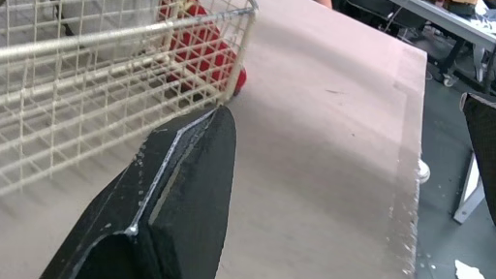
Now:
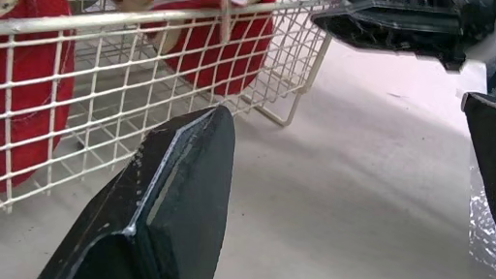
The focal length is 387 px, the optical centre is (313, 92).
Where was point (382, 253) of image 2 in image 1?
[296, 257]
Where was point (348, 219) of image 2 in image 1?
[265, 225]
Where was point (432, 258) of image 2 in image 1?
[346, 257]
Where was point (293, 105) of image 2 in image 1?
hidden
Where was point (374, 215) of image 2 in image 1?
[293, 219]
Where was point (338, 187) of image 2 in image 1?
[259, 193]
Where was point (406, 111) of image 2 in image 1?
[340, 107]
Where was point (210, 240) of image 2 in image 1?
on the gripper
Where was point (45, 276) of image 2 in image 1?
on the gripper
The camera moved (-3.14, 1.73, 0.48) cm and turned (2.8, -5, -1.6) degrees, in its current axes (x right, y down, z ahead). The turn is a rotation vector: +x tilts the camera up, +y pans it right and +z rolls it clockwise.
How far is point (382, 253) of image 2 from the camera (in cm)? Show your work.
Same point in image 1: (296, 257)
Lens distortion: small
Corrected for the turn = (296, 257) rotated by (-2.8, 5, 1.6) degrees = (325, 280)
Parallax in x = 325 - 382 = -57 px
Pixels from centre = 325 - 313 = 12 px
Depth = (focal length · move right - pixels from centre · move ahead) / parallax = (387 · (-3.14) - 12 · 0.48) / (-57) = (-1215.18 - 5.76) / (-57) = -1220.94 / (-57) = 21.4 cm
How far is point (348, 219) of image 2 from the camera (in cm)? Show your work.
Same point in image 1: (265, 225)
Lens distortion: small
Corrected for the turn = (265, 225) rotated by (-2.8, 5, 1.6) degrees = (294, 244)
Parallax in x = 294 - 348 = -54 px
Pixels from centre = 294 - 313 = -19 px
Depth = (focal length · move right - pixels from centre · move ahead) / parallax = (387 · (-3.14) - (-19) · 0.48) / (-54) = (-1215.18 - (-9.12)) / (-54) = -1206.06 / (-54) = 22.3 cm
